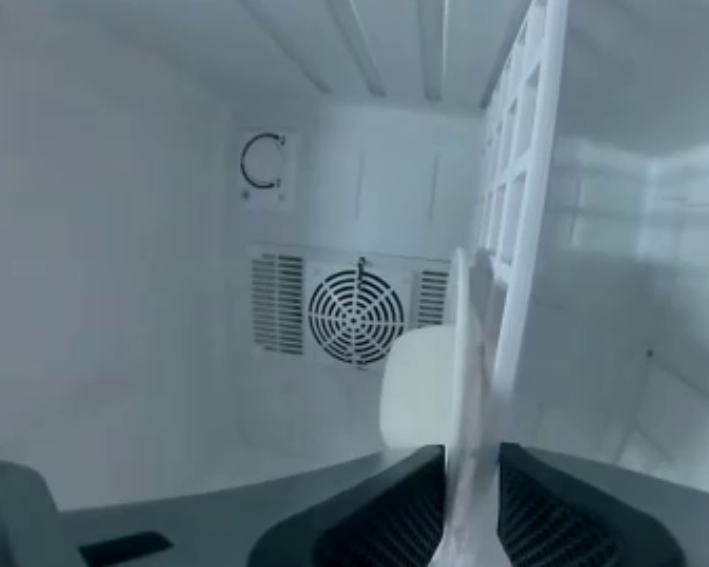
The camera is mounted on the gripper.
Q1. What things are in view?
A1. There is a white compartment interior with a round vent, slatted vents, a white rack with square openings, a pale rounded object and a black gripper.

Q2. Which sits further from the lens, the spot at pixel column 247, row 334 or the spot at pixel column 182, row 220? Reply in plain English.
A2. That's the spot at pixel column 247, row 334.

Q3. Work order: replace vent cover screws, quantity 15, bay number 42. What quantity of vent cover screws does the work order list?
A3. The work order lists 15 vent cover screws.

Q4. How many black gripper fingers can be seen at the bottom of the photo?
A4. Two

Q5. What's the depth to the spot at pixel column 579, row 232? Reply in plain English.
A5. It's roughly 21.2 centimetres from the lens.

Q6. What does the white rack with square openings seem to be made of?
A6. It seems to be made of plastic-coated wire or plastic.

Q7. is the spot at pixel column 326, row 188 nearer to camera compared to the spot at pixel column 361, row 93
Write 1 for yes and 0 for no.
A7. 0

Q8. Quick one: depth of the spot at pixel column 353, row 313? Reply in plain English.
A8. That's 26.7 centimetres.

